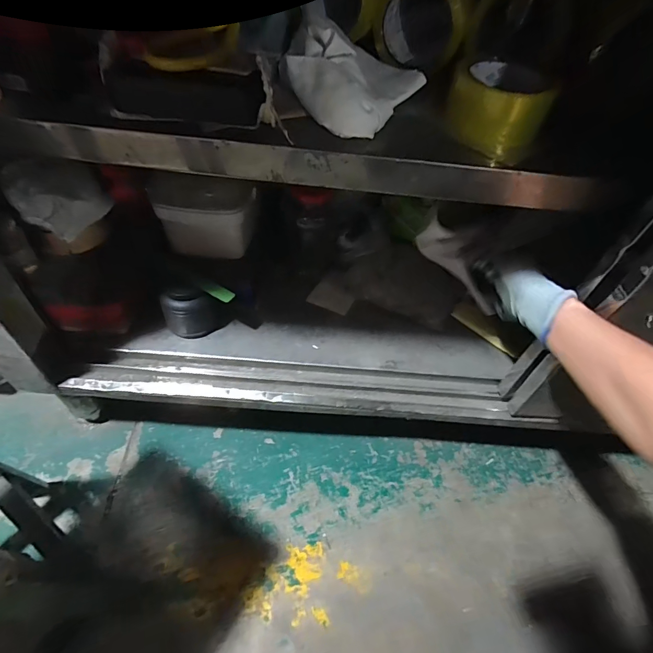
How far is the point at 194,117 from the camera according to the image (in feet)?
1.161

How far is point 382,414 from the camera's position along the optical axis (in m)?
0.555

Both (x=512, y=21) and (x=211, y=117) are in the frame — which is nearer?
(x=211, y=117)

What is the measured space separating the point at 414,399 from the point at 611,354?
0.267 metres

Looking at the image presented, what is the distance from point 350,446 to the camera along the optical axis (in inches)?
26.17

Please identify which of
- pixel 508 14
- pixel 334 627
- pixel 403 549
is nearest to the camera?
pixel 508 14

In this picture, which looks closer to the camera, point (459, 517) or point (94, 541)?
point (94, 541)

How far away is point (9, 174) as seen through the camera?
47.1cm

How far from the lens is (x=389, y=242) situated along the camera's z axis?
641 mm

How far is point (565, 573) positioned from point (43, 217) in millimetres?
856

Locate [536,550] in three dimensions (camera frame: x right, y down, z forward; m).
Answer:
(0.311, 0.331, 0.579)

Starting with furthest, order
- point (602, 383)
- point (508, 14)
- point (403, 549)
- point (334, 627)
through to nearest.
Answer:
point (403, 549) → point (334, 627) → point (508, 14) → point (602, 383)

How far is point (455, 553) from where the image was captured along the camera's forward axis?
0.578 meters

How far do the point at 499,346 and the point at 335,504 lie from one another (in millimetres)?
350

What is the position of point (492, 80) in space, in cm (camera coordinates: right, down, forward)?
(18.5, -27.4, 43.6)

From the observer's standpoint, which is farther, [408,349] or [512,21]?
[408,349]

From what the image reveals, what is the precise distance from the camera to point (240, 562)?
1.797ft

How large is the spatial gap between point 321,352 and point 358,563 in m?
0.304

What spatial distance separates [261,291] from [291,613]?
45.5 cm

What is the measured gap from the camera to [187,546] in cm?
55.6

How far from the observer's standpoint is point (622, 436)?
1.110ft

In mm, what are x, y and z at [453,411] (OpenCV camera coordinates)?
(180, 121, 555)

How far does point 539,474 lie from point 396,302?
0.384 metres
